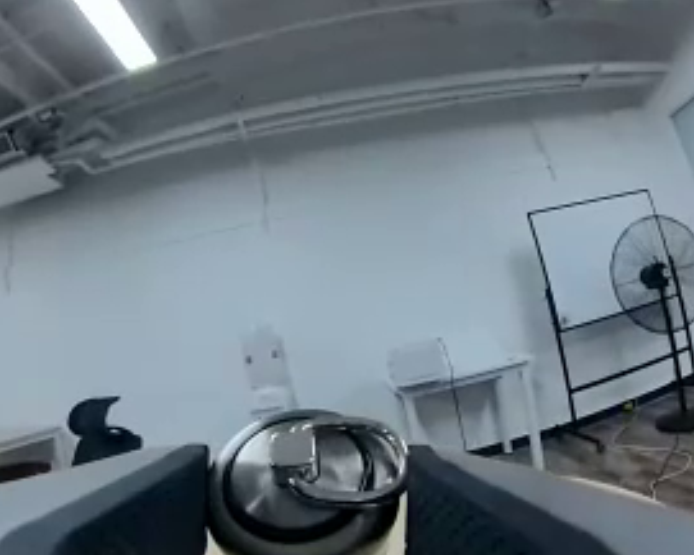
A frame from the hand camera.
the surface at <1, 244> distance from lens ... 282 centimeters
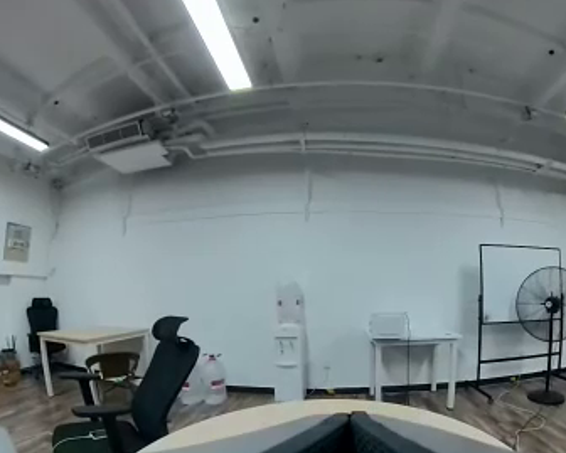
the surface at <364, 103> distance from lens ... 280 centimeters
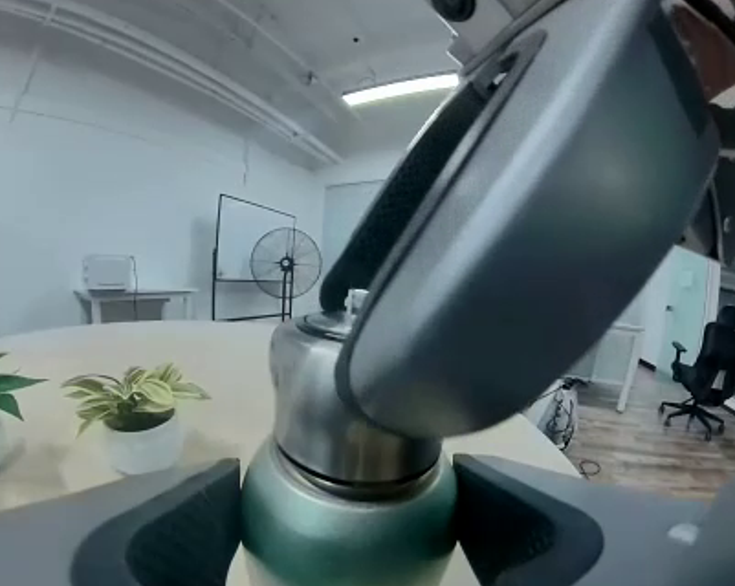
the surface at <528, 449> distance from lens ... 23 centimeters
